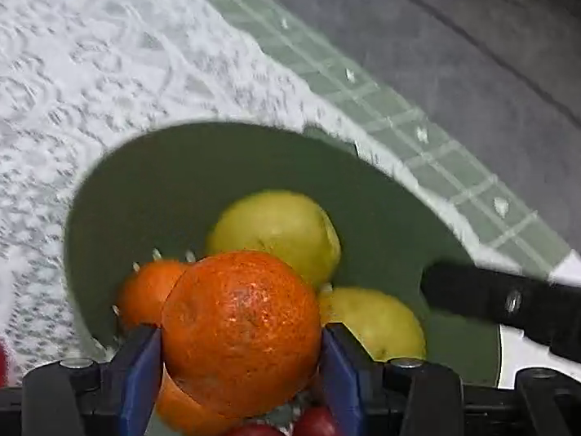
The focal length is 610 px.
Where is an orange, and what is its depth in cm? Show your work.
Position in the image: (241, 320)
Endpoints: (239, 251), (244, 417)
Size in pixels = √((244 − 239)² + (417 − 251)²) = 166 px
Real size ≈ 4.1 cm
Distance = focal length × real size ÷ size in pixels = 610 × 4.1 ÷ 166 = 15.1 cm
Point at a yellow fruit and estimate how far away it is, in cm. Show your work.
Position in the image: (286, 224)
Endpoints: (222, 214), (341, 251)
Size in pixels = √((341 − 222)² + (251 − 214)²) = 125 px
Real size ≈ 6.3 cm
Distance = focal length × real size ÷ size in pixels = 610 × 6.3 ÷ 125 = 30.7 cm
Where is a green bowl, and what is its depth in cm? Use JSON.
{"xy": [160, 191], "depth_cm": 29.6}
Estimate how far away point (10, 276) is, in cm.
29.9
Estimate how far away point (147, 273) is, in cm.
27.7
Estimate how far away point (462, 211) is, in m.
0.470
